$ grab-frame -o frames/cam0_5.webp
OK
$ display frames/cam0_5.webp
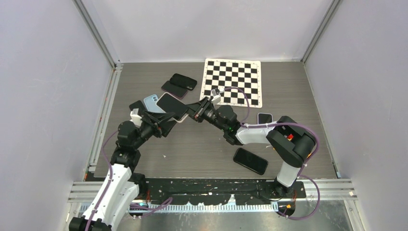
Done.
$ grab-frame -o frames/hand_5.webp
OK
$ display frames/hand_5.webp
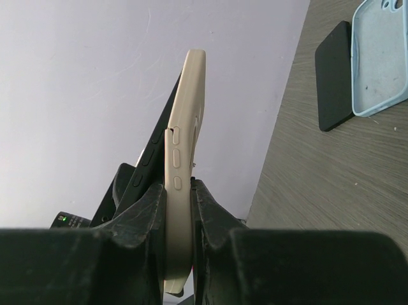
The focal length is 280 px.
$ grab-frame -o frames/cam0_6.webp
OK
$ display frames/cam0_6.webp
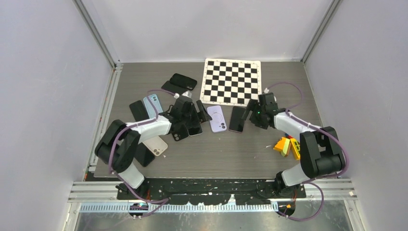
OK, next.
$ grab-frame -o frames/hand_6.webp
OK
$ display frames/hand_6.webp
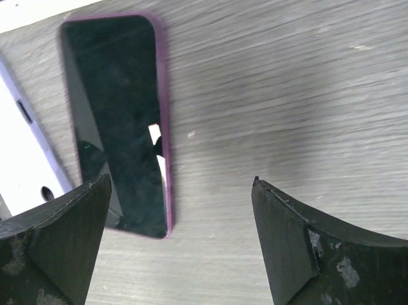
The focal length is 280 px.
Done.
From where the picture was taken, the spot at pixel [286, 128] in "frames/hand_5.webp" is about 52.4 centimeters away.
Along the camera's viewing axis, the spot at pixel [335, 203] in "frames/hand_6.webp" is 15.8 centimeters out.
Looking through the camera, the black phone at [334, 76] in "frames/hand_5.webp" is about 38.9 centimeters away.
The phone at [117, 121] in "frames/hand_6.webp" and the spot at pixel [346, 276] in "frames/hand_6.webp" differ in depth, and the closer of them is the spot at pixel [346, 276] in "frames/hand_6.webp".
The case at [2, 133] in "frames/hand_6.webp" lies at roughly 20.7 centimeters from the camera.
